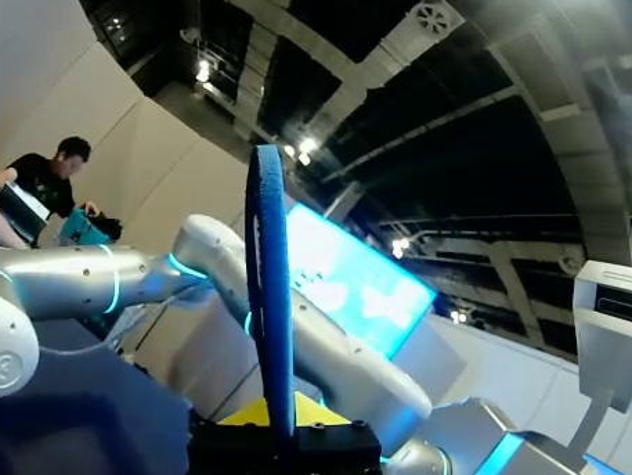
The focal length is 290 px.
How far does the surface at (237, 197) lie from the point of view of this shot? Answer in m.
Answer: The camera is 2.168 m from the surface at (237, 197).
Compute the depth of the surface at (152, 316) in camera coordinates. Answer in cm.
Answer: Looks like 186.7 cm.
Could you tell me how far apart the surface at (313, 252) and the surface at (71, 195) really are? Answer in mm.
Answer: It comes to 1669 mm.
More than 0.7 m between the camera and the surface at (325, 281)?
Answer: Yes.
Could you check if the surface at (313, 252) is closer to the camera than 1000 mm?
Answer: No.
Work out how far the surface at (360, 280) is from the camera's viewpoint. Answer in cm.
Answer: About 160.3 cm.
